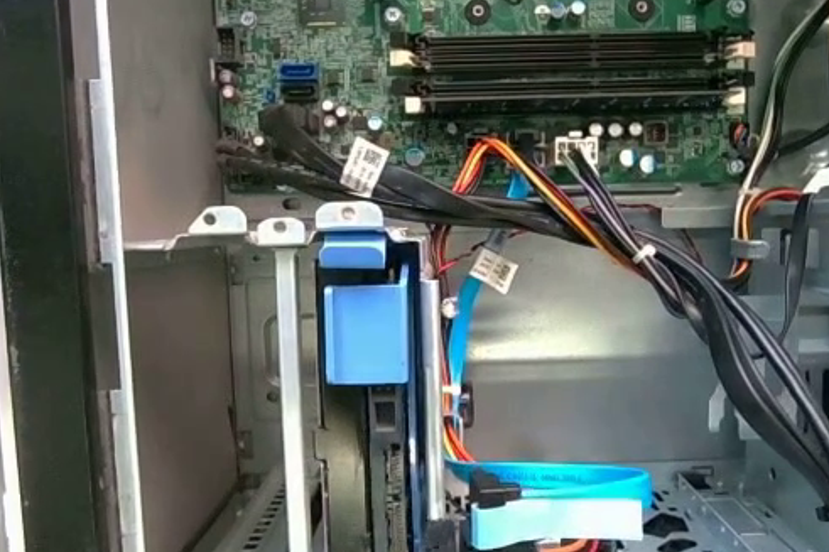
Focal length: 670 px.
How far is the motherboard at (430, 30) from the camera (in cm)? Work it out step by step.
True size ≈ 24.0 cm
Edges: (218, 30), (748, 30)
Size in the image = 748 - 218 = 530 px
Depth = focal length * true size / size in the image = 670 * 24.0 / 530 = 30.3 cm
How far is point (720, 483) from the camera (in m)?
0.336
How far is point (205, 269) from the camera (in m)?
0.295
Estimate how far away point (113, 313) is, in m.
0.165
